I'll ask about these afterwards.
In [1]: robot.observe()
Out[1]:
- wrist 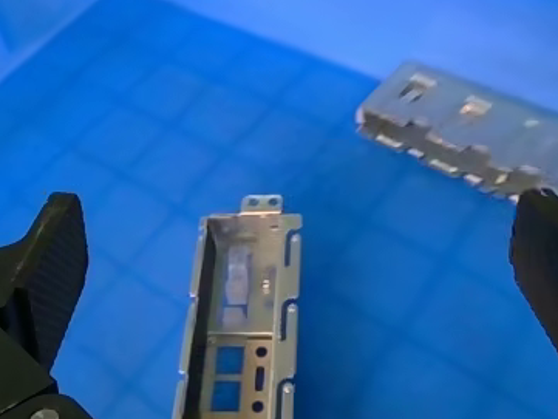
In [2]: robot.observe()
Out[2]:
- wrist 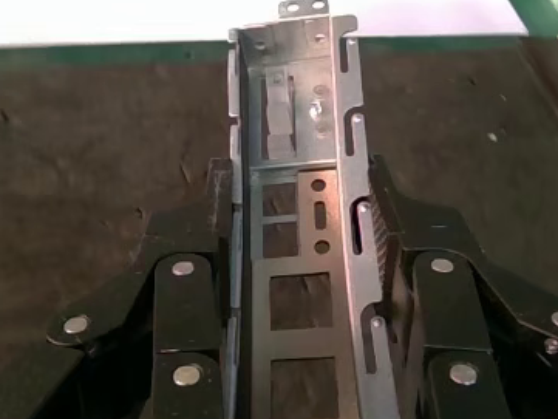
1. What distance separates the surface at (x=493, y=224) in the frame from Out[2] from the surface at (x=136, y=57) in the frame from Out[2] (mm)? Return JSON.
{"value_mm": 166}
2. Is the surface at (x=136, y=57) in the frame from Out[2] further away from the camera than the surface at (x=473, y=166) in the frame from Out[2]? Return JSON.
{"value": false}
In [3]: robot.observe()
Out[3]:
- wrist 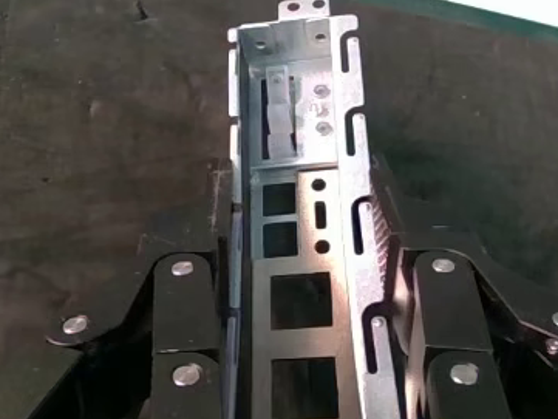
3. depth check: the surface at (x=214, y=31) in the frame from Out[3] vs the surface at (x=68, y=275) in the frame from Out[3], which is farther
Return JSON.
{"value": "surface at (x=214, y=31) in the frame from Out[3]"}
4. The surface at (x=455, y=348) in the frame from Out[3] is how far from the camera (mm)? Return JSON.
{"value_mm": 101}
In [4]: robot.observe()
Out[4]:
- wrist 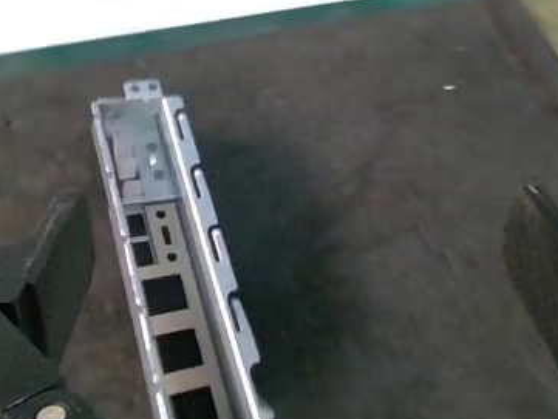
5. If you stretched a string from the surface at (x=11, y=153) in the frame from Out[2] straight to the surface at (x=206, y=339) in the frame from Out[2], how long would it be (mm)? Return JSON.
{"value_mm": 151}
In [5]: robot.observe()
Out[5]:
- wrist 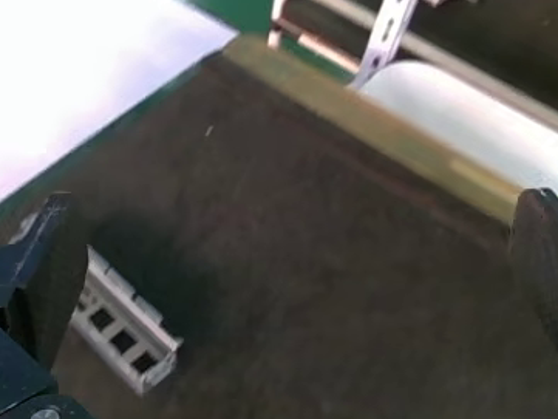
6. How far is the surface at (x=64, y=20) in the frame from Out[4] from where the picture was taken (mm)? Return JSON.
{"value_mm": 317}
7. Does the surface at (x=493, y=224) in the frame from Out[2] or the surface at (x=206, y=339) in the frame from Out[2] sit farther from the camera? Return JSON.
{"value": "surface at (x=493, y=224) in the frame from Out[2]"}
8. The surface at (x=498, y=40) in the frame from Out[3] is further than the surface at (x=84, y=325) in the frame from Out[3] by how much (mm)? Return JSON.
{"value_mm": 142}
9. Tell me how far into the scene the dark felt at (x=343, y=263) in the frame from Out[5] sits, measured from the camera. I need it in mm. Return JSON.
{"value_mm": 487}
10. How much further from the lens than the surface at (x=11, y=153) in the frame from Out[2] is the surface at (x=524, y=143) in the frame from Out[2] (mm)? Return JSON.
{"value_mm": 96}
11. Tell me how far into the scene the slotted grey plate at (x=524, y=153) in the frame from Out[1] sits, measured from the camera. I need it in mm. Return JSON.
{"value_mm": 262}
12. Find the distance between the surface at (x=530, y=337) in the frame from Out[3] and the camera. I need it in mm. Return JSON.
{"value_mm": 110}
